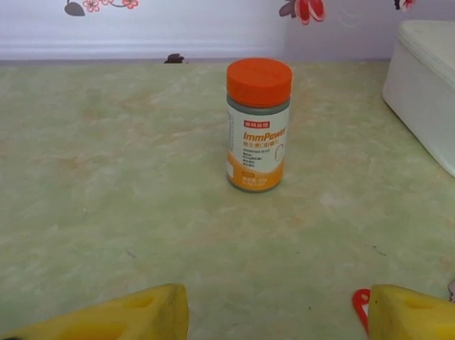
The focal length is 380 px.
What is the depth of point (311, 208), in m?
0.332
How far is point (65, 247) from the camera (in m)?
0.279
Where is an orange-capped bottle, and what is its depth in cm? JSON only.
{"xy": [259, 81], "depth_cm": 28.1}
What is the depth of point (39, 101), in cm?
44.1
